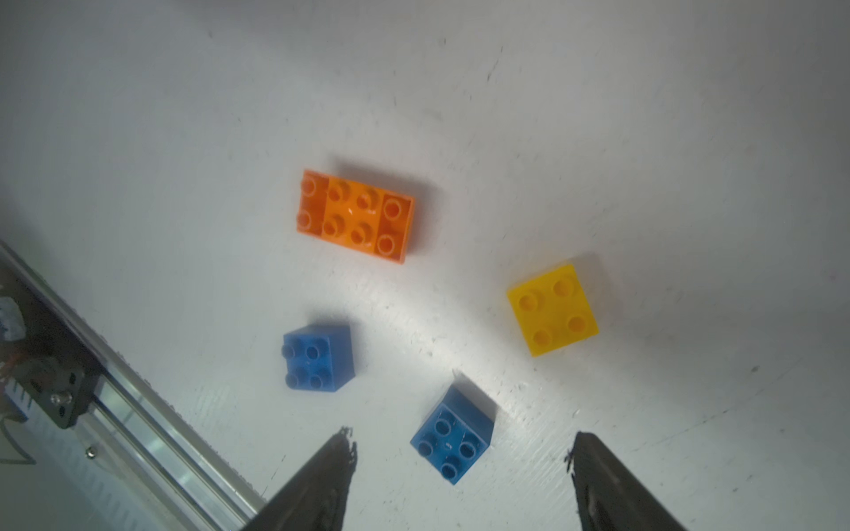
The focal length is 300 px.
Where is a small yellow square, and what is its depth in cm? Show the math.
Location: (550, 305)
Edge pixels: (519, 325), (585, 297)
Span in pixels = sqrt((585 - 519)^2 + (325 - 297)^2) = 72 px
Actual span: about 3.0 cm
Depth = focal length * actual span / span in pixels = 300 * 3.0 / 72 = 12.5 cm
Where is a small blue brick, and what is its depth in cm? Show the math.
Location: (317, 347)
Edge pixels: (286, 362), (352, 355)
Span in pixels = sqrt((352 - 286)^2 + (362 - 355)^2) = 66 px
Actual span: about 3.7 cm
Depth = focal length * actual span / span in pixels = 300 * 3.7 / 66 = 16.8 cm
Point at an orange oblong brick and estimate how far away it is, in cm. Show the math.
Location: (355, 214)
Edge pixels: (300, 201), (409, 231)
Span in pixels = sqrt((409 - 300)^2 + (231 - 201)^2) = 113 px
Actual span: about 6.0 cm
Depth = focal length * actual span / span in pixels = 300 * 6.0 / 113 = 15.9 cm
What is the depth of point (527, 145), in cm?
13.9
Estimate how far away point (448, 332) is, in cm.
16.0
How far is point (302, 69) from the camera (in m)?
0.166
